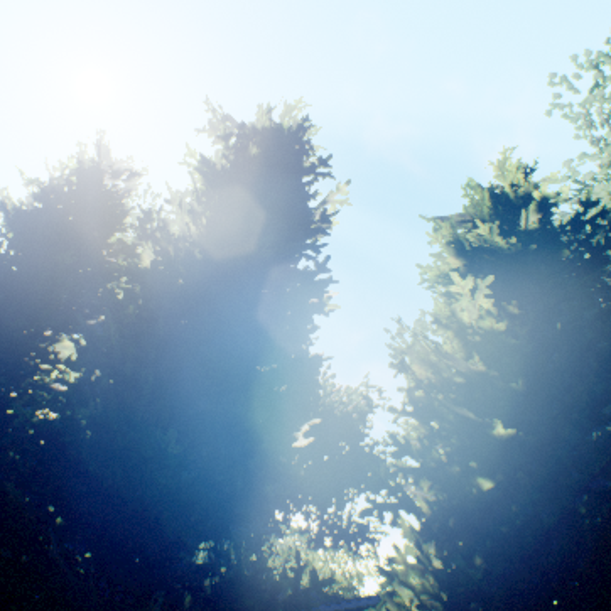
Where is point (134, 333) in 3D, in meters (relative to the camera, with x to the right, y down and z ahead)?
(-2.72, 0.42, 8.39)

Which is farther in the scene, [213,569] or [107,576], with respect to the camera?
[213,569]

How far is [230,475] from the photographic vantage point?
25.9 feet

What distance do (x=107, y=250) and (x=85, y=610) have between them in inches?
334

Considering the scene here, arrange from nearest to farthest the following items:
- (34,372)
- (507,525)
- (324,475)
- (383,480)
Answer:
(507,525) < (383,480) < (34,372) < (324,475)

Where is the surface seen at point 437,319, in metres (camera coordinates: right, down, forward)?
(2.03, 0.19, 8.69)

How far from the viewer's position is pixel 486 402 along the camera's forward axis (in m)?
8.08

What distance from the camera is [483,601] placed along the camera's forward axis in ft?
22.5

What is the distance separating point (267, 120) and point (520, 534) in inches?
368

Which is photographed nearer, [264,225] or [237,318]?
[237,318]

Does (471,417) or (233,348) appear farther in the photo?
(233,348)

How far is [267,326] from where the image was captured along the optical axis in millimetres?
9089

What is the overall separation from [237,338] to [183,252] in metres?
2.07

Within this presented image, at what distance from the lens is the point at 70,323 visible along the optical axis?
1112cm

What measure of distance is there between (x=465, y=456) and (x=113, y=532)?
4749mm

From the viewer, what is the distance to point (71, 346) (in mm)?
11707

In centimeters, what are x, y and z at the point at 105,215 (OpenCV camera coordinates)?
(-447, -202, 1155)

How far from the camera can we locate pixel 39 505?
7679mm

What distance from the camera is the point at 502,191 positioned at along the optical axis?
10.8m

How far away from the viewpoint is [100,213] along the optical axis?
38.0ft

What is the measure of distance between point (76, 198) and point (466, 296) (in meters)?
8.23

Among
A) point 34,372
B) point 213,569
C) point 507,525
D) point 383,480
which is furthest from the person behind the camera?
point 34,372

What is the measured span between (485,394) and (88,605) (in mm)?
5721
